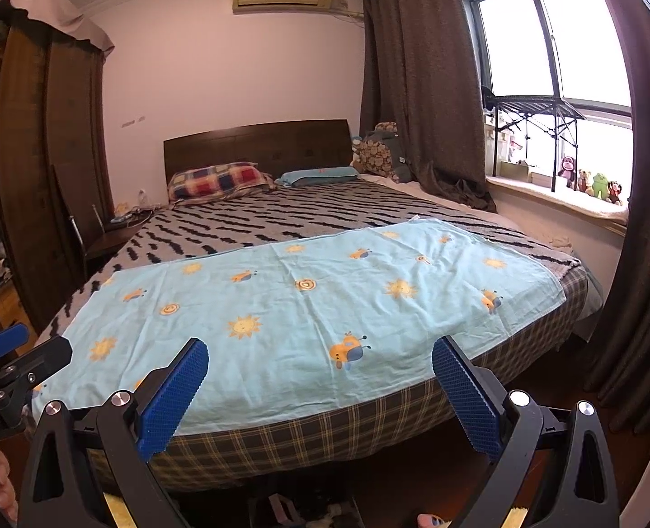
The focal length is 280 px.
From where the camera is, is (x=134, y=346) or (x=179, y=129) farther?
(x=179, y=129)

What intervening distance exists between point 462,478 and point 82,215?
2.244 meters

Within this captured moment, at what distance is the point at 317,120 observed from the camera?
208.5 centimetres

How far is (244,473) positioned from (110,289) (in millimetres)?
584

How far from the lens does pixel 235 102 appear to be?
1.848m

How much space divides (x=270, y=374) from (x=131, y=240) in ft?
3.635

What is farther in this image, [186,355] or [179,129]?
[179,129]

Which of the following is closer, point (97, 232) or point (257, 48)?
point (97, 232)

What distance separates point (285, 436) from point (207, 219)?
120.3 cm

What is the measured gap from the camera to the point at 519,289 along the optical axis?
0.480 m

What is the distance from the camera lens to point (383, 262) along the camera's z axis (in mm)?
635

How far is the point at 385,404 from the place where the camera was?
1.163 ft

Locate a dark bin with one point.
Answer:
(304,527)

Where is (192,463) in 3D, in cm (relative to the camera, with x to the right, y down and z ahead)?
(-19.4, 29.5, 29.9)

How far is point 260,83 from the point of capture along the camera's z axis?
72.71 inches

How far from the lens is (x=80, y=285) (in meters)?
1.245

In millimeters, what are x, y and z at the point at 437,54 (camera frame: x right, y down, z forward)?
(648, -1189, 1157)

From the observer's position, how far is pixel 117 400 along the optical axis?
0.061 meters
